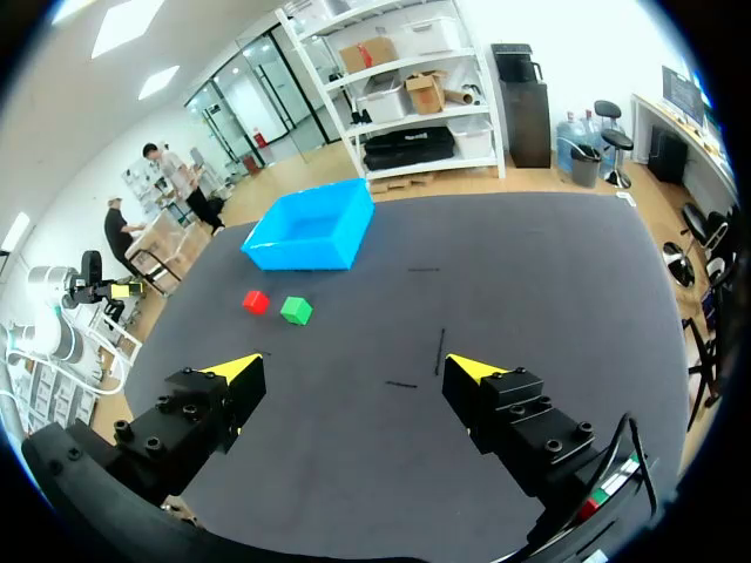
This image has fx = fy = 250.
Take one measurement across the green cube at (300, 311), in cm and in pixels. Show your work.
Real size ~ 4.6 cm
Edges: (283, 304), (311, 316)
Apparent size = sqrt((311 - 283)**2 + (316 - 304)**2) = 30 px
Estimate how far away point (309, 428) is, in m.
0.250
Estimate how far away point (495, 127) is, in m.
1.288
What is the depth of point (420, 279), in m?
0.337
